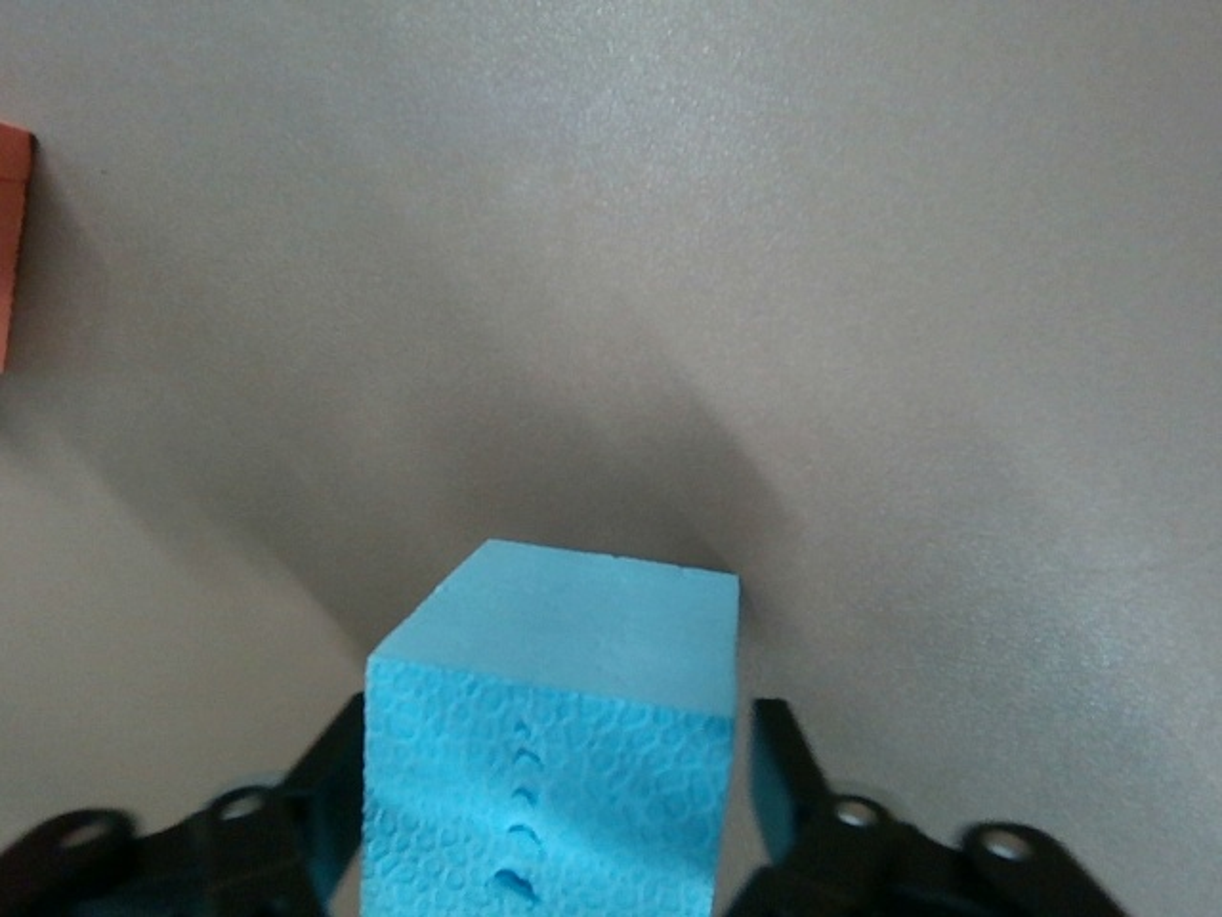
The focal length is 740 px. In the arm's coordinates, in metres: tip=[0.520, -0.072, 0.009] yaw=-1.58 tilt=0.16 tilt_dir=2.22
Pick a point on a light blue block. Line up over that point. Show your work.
Light blue block: at (550, 755)
Spot straight below the gripper: (570, 746)
Error right in the image ≈ 0.007 m (measured in the arm's xy plane; from this camera angle, the point appears left of the landing spot)
Error up in the image ≈ 0.026 m
Image right, in the arm's axes = (cos(yaw), sin(yaw)) = (cos(-1.58), sin(-1.58)) = (-0.009, -1.000)
Image up, in the arm's axes = (-sin(yaw), cos(yaw)) = (1.000, -0.009)
Move = error right × image right + error up × image up = 0.007 × (-0.009, -1.000) + 0.026 × (1.000, -0.009) = (0.026, -0.007) m
Target = tip + move = (0.520, -0.072) + (0.026, -0.007) = (0.546, -0.079) m
Length of the move = √(0.026² + (-0.007)²) = 0.027 m
Lined up before moving (within 0.02 m)? 0.027 ≥ 0.02, so no
